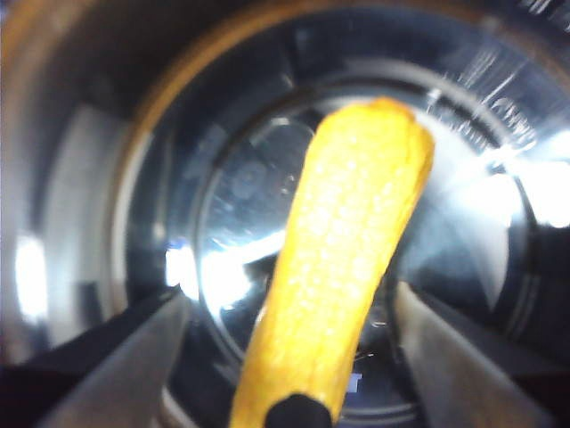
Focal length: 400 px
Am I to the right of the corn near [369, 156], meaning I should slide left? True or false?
false
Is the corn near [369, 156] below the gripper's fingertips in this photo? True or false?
false
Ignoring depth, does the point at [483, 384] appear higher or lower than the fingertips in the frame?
lower
